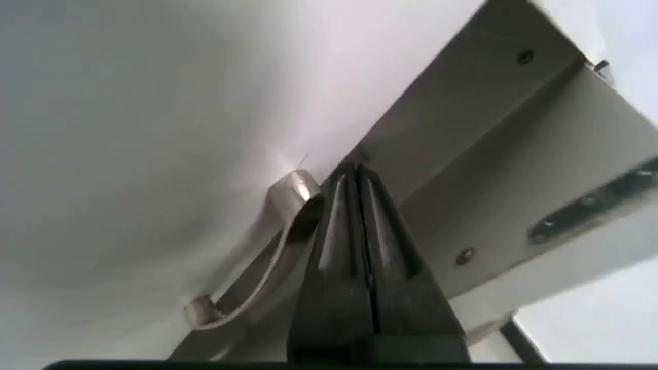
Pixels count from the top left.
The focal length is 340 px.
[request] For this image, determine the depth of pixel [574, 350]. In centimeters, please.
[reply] Approx. 99.3 centimeters.
